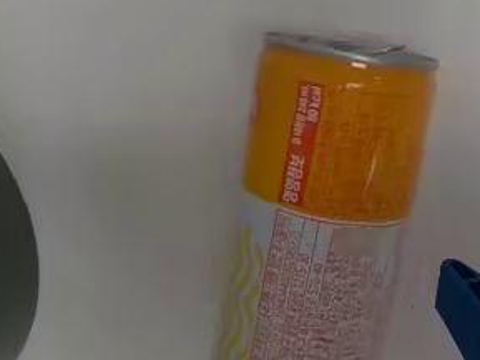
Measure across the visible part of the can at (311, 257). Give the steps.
Physical span ≈ 4.8 cm
Opposite edges: (233, 242), (395, 273)
Span in pixels = √((395 − 233)² + (273 − 242)²) = 165 px
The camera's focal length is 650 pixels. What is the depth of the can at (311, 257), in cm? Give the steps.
Distance from the camera = focal length × physical span / span in pixels = 650 × 4.8 / 165 = 18.9 cm
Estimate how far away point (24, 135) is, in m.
0.300
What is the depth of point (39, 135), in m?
0.295
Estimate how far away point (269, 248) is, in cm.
18.6
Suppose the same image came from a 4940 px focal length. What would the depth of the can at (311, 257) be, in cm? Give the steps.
Distance from the camera = focal length × physical span / span in pixels = 4940 × 4.8 / 165 = 143.7 cm
